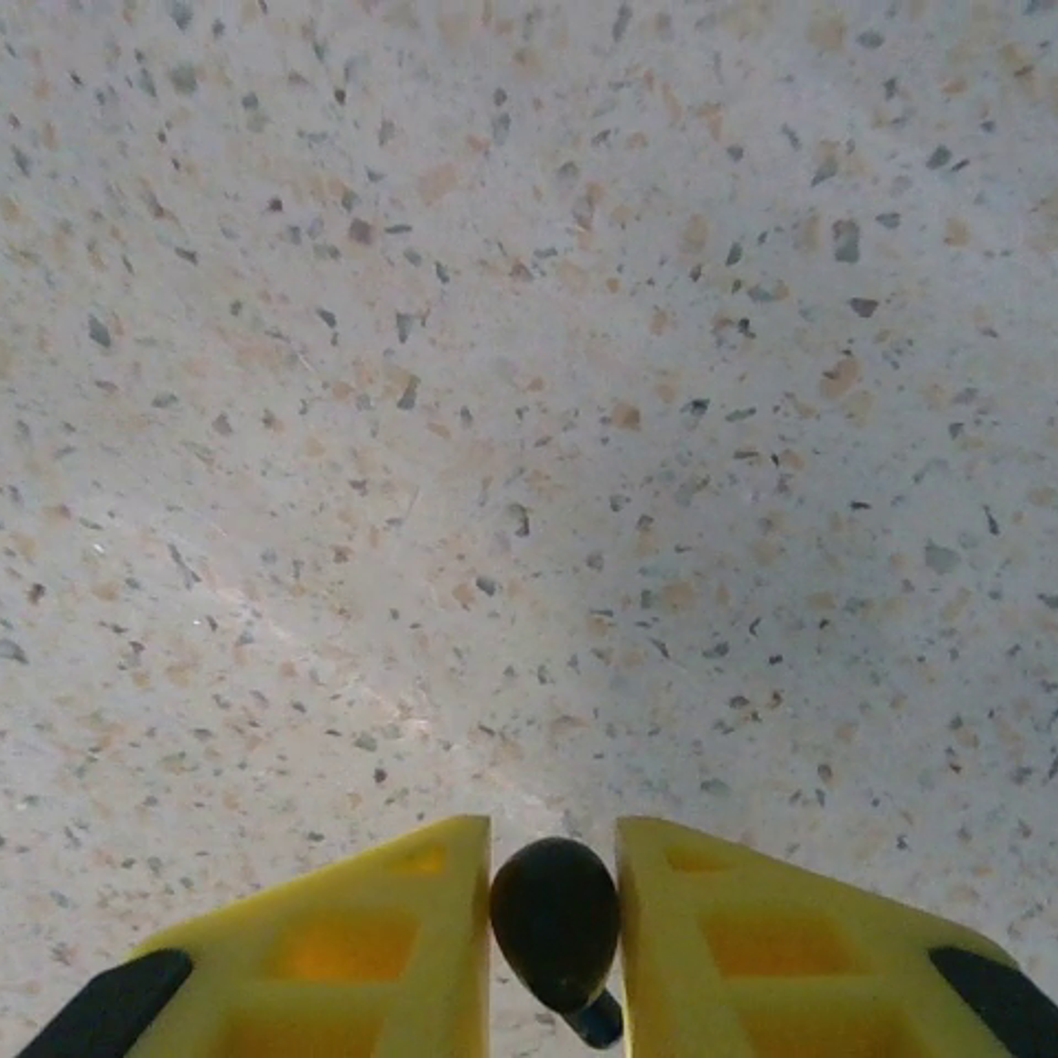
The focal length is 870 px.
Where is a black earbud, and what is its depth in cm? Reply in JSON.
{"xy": [554, 913], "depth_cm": 8.2}
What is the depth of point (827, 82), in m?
0.095
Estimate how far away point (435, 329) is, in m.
0.110
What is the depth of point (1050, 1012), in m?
0.055
